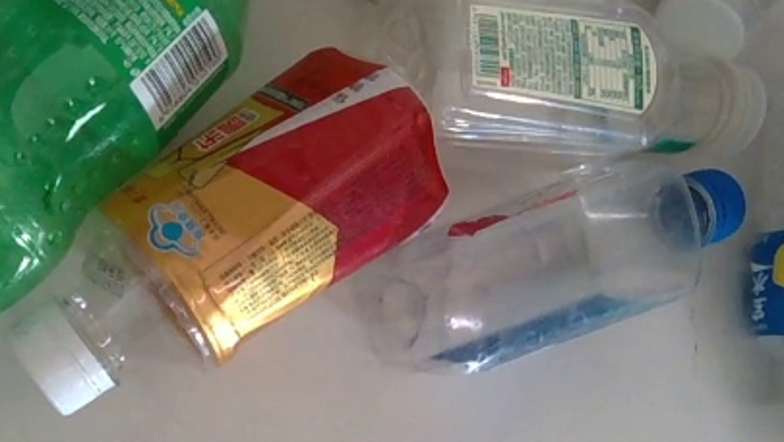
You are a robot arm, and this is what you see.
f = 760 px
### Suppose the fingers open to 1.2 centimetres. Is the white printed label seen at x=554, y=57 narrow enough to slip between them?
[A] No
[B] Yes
[A]

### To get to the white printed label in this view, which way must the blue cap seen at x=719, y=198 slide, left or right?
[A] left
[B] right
[A]

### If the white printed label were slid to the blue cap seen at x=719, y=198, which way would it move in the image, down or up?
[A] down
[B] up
[A]

